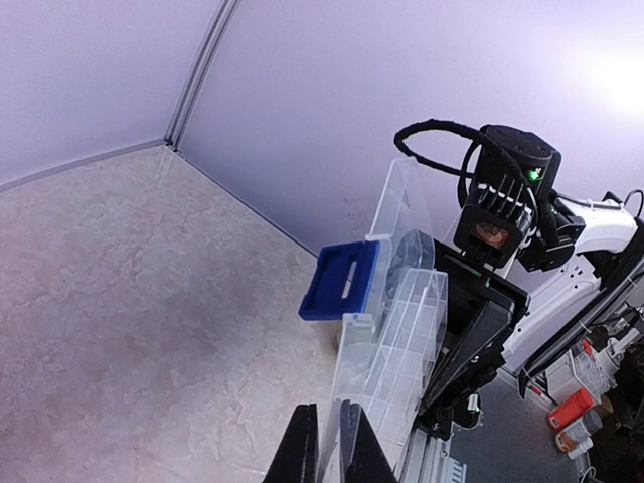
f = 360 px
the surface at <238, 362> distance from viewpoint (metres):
0.430
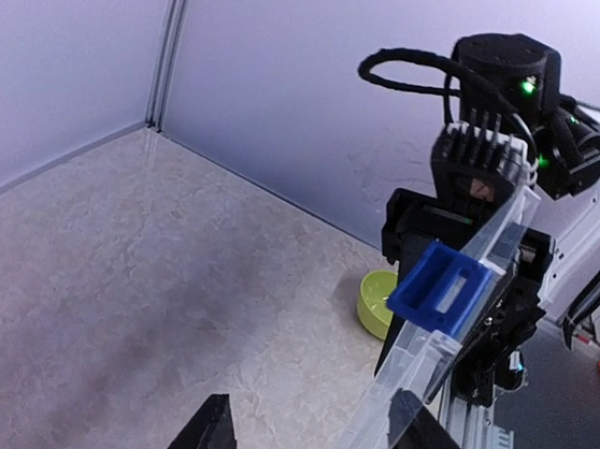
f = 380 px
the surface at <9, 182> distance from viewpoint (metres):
0.507
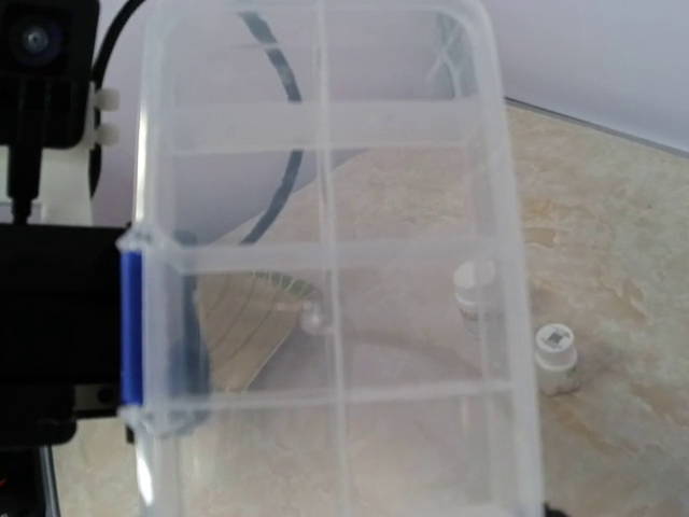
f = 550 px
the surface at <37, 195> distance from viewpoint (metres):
0.164
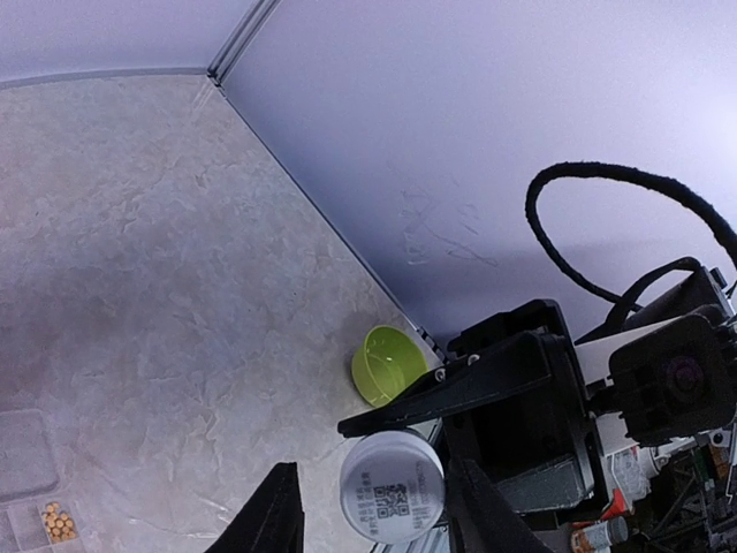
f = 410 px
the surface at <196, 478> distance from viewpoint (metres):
0.300
